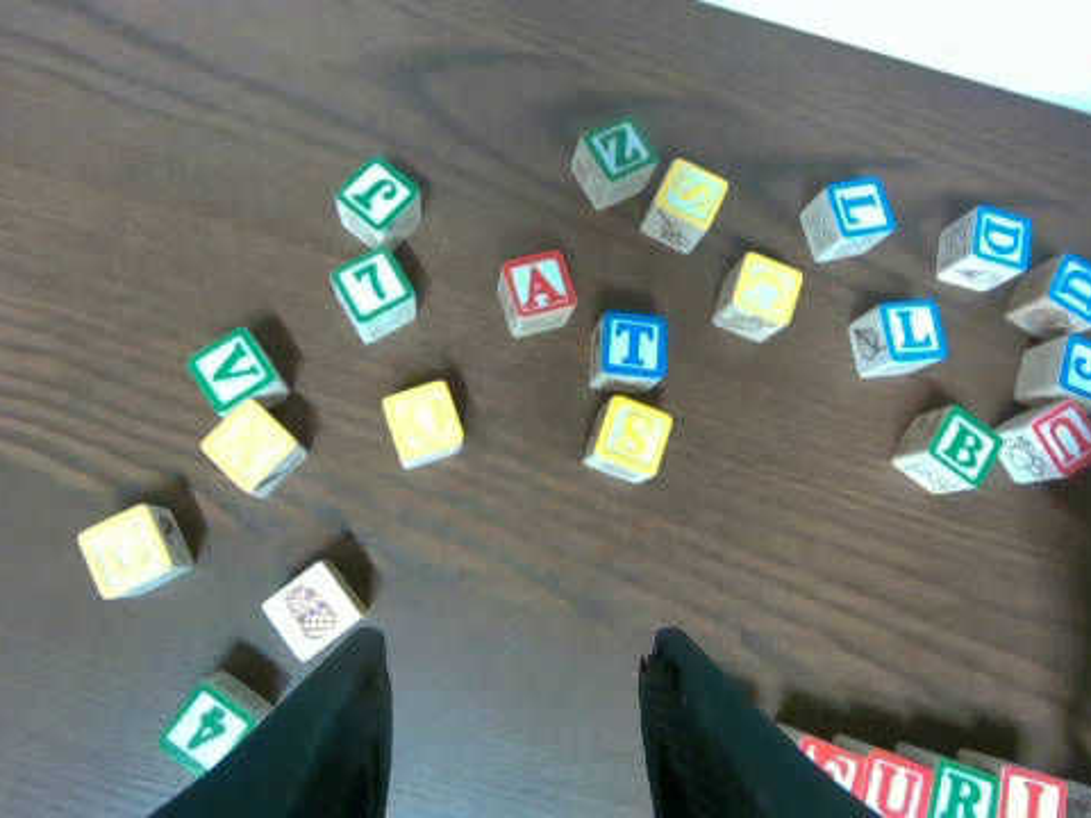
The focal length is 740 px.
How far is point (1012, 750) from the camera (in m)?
0.349
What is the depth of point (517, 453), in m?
0.358
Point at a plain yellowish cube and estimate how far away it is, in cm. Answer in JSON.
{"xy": [255, 451], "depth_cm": 31.7}
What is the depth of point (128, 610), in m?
0.327
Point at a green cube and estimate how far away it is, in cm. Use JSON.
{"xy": [235, 371], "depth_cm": 32.4}
